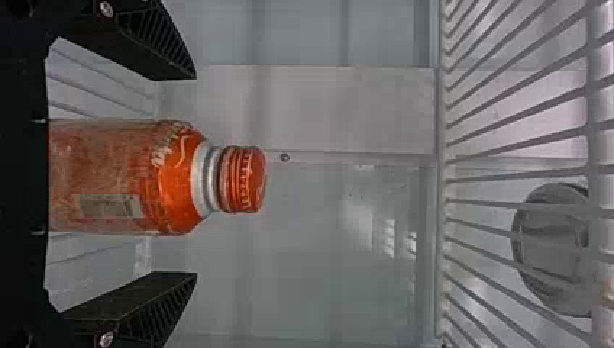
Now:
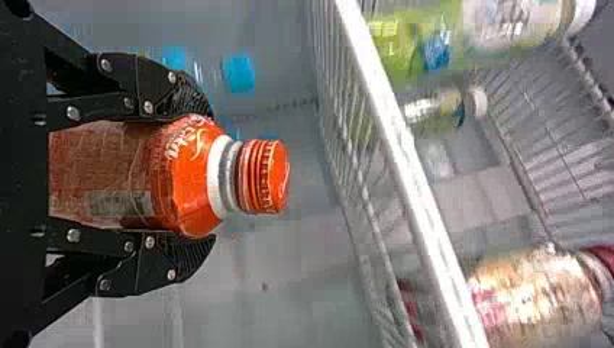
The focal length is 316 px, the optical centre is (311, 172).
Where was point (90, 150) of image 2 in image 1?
moved
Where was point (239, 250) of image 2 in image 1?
[261, 89]
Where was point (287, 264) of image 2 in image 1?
[327, 131]
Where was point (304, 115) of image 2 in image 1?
out of view
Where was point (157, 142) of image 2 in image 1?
moved
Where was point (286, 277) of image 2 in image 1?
[320, 149]
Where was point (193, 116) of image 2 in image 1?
moved
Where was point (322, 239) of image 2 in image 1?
[390, 109]
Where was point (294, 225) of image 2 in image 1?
[354, 75]
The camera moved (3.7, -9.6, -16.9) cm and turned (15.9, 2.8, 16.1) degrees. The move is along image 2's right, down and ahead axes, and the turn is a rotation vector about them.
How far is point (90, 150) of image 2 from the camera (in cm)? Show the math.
In image 1: it moved, so can't triangulate
Estimated depth ~ 14.6 cm
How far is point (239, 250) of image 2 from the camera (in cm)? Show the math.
In image 1: (261, 89)
Lens distortion: small
Without the rotation = (261, 89) rotated by (-15.9, -2.8, -16.1) degrees = (238, 196)
Shift in y = 196 - 250 = -54 px
Pixels from centre = 196 - 172 = 24 px
Depth = (focal length * move down - pixels from centre * move ahead) / shift = (316 * (-9.6) - 24 * (-16.9)) / (-54) = (-3033.6 - (-405.6)) / (-54) = -2628 / (-54) = 48.7 cm
